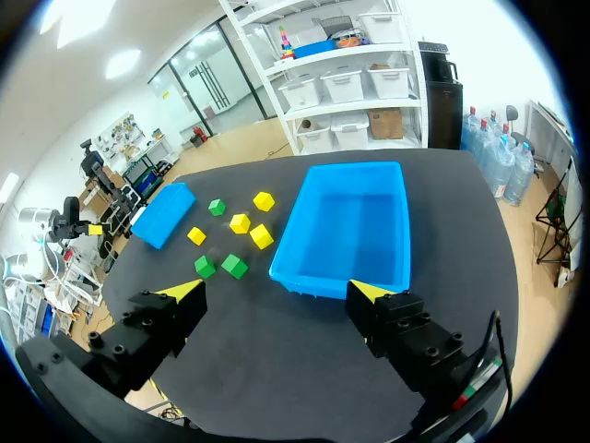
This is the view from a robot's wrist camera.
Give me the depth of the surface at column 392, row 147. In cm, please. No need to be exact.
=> 131cm
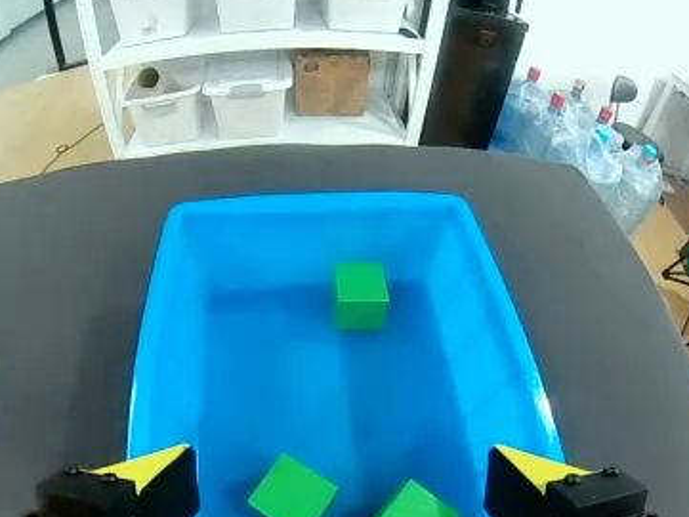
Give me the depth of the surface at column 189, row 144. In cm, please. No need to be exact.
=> 136cm
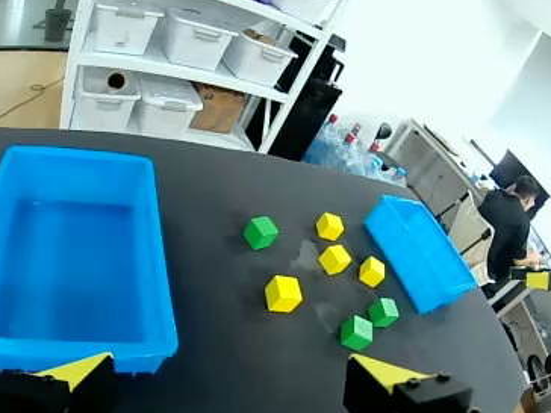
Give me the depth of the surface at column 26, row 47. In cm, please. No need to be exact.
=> 196cm
